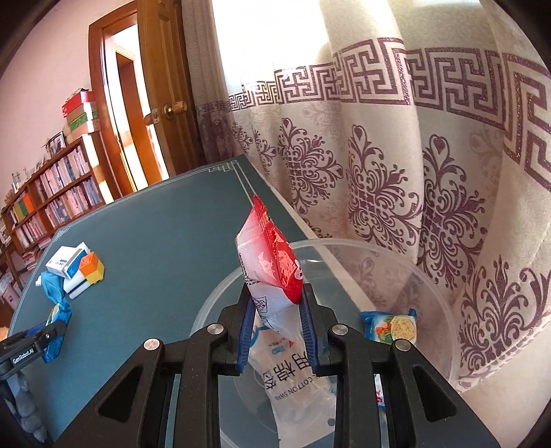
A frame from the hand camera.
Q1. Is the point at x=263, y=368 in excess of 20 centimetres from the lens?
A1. Nope.

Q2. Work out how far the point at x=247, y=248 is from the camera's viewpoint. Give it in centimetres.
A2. The depth is 10.3 centimetres.

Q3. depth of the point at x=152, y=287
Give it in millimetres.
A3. It's about 245 millimetres away.

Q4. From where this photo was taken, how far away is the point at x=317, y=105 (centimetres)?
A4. I'd estimate 22.8 centimetres.

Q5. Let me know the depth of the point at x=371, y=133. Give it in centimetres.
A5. The depth is 14.2 centimetres.

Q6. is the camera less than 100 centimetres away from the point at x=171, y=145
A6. Yep.

